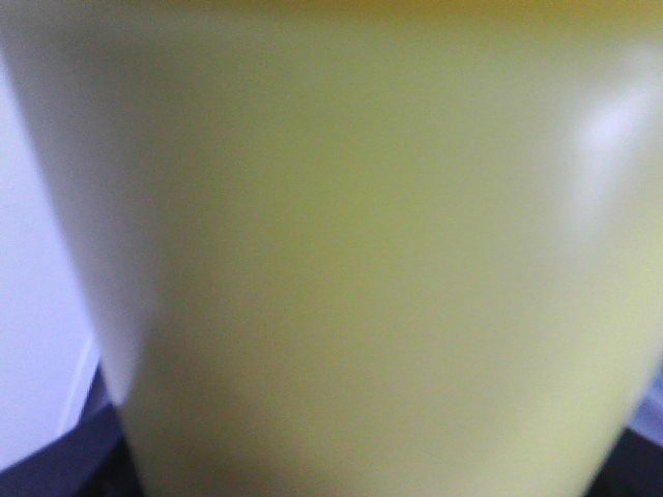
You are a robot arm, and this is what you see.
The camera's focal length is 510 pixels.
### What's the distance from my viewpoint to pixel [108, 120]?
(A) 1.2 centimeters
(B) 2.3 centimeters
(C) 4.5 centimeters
C

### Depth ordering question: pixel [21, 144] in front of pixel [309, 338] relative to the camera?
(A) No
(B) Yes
A

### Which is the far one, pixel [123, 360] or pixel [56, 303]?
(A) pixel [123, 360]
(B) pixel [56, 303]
B

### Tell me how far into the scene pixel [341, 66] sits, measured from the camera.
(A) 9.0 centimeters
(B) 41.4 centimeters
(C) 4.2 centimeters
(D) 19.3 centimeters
C

